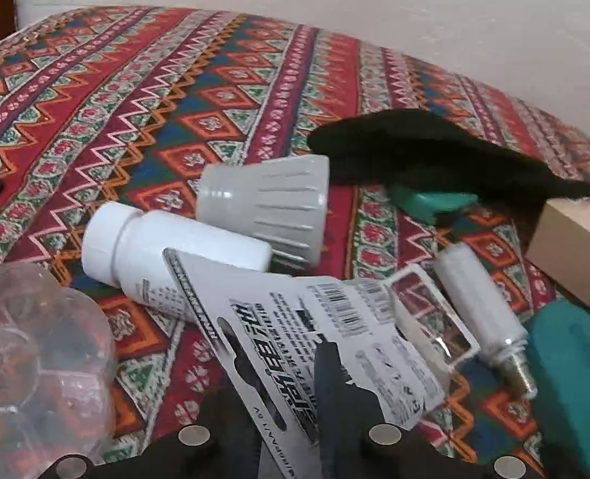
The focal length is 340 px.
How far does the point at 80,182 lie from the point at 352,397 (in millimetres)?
235

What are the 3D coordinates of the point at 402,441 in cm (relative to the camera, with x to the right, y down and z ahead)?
(2.5, 4.6, 6.6)

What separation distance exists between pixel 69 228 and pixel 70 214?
0.013m

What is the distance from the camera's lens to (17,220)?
0.592 ft

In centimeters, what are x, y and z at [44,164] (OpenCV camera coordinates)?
(-20.4, -6.3, 21.7)

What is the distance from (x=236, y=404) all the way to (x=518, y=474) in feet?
0.236

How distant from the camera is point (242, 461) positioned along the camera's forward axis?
6.4 cm

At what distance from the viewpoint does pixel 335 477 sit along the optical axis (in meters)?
0.059

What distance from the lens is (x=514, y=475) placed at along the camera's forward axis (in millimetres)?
48

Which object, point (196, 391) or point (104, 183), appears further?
point (104, 183)

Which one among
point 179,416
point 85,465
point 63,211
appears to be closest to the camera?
point 85,465

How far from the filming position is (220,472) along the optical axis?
0.196 feet

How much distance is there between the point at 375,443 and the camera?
2.56 inches

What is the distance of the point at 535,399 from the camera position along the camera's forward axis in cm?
14.3

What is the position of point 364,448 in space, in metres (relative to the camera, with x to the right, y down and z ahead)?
(0.016, 0.048, 0.066)

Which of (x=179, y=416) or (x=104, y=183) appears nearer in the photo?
(x=179, y=416)

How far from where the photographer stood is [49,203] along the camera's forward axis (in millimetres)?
196

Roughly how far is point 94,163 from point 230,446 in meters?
0.240

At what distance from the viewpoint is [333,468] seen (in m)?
0.061

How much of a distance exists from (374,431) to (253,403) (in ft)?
0.105

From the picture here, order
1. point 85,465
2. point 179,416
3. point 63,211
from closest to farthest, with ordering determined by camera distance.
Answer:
point 85,465, point 179,416, point 63,211
